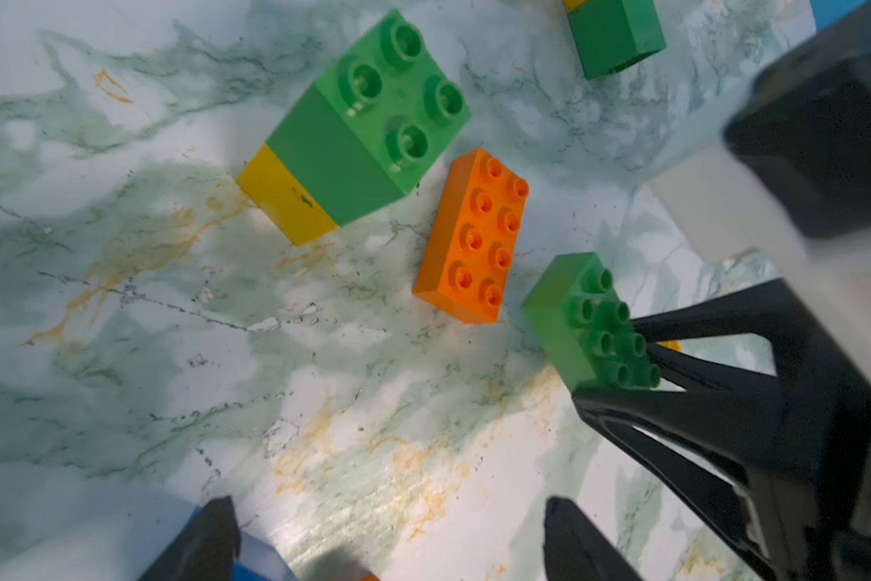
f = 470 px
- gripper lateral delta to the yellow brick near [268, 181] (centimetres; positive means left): 3
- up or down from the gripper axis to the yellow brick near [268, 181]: up
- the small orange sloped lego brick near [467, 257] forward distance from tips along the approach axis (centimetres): 11
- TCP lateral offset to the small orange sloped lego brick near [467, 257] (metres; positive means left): -0.04
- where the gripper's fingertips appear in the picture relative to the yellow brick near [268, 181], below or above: below
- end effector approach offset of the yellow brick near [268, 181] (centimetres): 8
